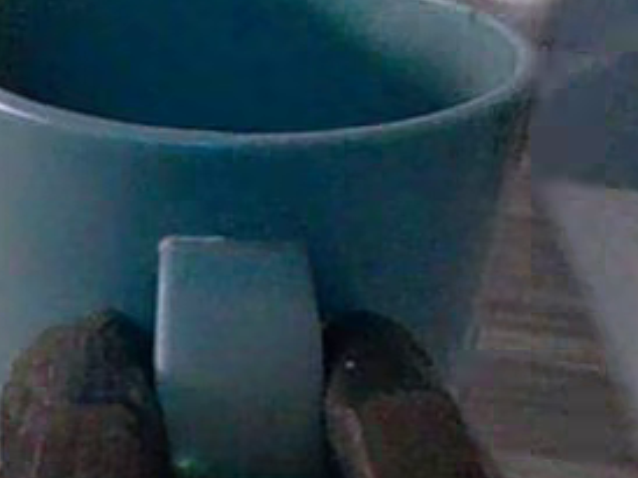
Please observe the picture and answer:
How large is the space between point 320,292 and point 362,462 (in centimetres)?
2.7

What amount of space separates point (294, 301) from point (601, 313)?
364mm

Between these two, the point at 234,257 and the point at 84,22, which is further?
the point at 84,22

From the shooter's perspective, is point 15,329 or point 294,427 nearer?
point 294,427

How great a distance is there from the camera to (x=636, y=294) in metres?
0.45

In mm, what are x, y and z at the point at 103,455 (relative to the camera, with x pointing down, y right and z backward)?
(16, -16, -66)

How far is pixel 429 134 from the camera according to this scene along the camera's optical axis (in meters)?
0.09

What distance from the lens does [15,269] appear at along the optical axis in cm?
10.0

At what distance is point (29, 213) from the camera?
9.4cm

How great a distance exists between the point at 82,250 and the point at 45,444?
29mm

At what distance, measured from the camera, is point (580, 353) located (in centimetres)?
38.3

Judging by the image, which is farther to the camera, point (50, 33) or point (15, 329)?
point (50, 33)

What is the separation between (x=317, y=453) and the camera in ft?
0.25

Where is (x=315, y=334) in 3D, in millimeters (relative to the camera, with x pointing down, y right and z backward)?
(8, -1, -81)

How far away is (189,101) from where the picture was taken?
0.517 ft

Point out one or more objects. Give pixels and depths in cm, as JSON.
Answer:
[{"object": "blue mug", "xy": [240, 199], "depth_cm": 8.7}]

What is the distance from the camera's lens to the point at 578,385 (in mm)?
354
